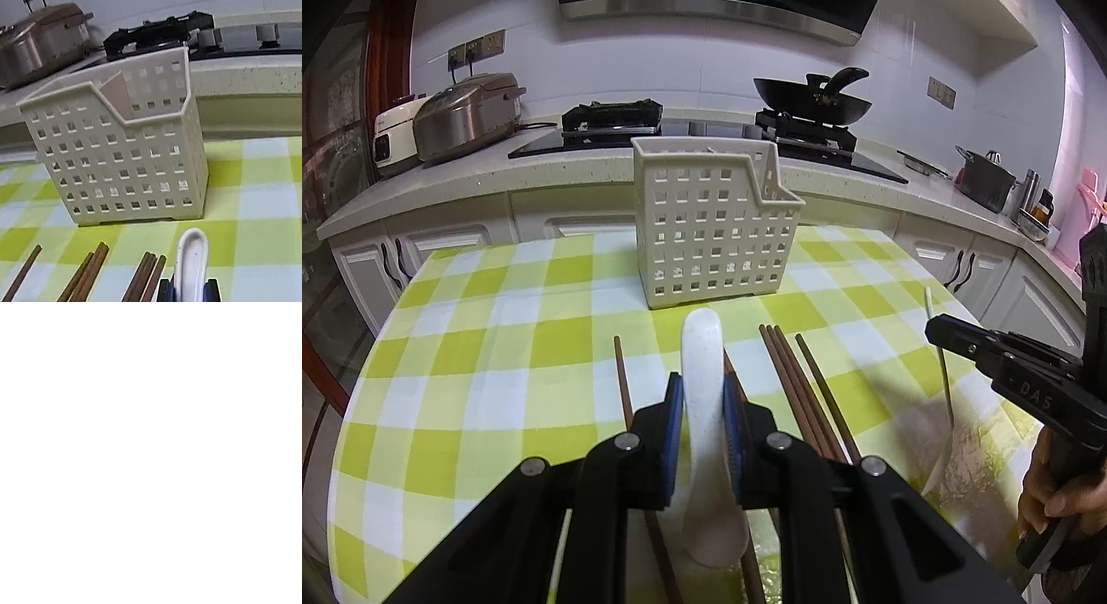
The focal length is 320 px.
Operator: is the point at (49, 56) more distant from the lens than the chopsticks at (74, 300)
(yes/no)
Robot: Yes.
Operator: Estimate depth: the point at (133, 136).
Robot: The camera is separated from the point at (133, 136) by 271 millimeters.
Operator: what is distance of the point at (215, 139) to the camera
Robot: The point at (215, 139) appears at a camera distance of 486 millimeters.
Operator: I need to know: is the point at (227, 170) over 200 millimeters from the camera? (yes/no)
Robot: Yes.
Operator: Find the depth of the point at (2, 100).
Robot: The distance from the camera to the point at (2, 100) comes out to 803 millimeters.
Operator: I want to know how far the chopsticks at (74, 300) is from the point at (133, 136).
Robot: The distance of the chopsticks at (74, 300) from the point at (133, 136) is about 145 millimeters.
